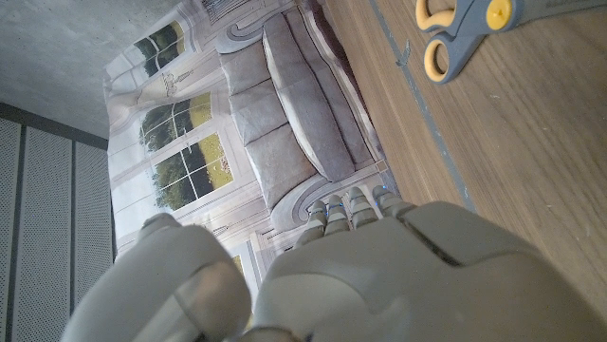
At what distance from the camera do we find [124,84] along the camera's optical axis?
33.65 inches

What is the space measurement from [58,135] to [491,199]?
1931 millimetres

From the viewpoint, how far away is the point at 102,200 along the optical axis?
1.325 m

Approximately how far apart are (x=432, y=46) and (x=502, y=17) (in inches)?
3.43

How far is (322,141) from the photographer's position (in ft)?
1.941

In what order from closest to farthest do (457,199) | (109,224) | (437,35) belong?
(437,35) → (457,199) → (109,224)

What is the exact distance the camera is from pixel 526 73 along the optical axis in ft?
0.446

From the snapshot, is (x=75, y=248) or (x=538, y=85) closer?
(x=538, y=85)

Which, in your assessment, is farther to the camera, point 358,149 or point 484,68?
point 358,149

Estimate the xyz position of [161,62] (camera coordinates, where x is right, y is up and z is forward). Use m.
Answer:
(-0.536, 0.411, 0.824)

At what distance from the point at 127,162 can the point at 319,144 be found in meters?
0.645

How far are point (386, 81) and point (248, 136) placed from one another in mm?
398

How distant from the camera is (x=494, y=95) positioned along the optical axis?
16.5 centimetres

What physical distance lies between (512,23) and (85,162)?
6.175ft

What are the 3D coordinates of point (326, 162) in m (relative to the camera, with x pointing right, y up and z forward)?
(0.076, 0.035, 0.579)

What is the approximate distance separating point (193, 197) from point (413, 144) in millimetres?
599

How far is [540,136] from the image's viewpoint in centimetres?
14.1

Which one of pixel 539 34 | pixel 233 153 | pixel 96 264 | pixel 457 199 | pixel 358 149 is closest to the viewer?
pixel 539 34

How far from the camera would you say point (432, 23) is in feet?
0.630

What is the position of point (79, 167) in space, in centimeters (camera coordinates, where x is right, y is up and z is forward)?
(-133.4, 5.2, 128.1)

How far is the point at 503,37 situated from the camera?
0.144 metres

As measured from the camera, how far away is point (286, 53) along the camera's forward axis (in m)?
0.707
